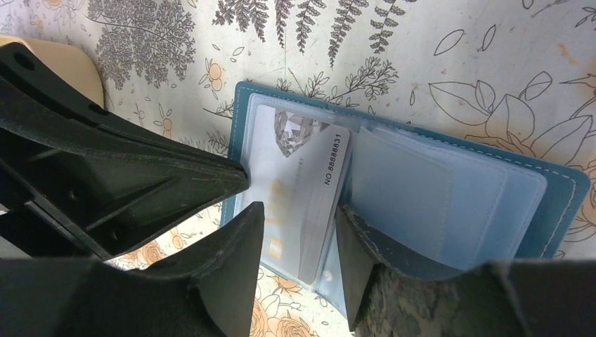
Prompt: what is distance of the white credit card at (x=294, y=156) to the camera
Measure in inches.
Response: 6 in.

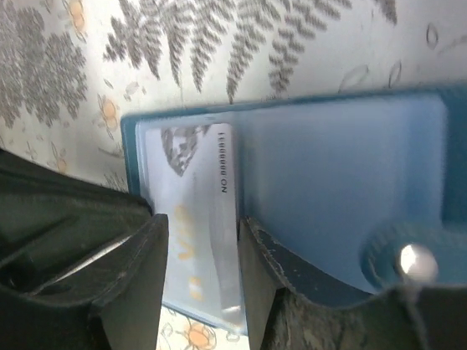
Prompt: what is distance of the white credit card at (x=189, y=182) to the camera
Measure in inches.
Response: 6 in.

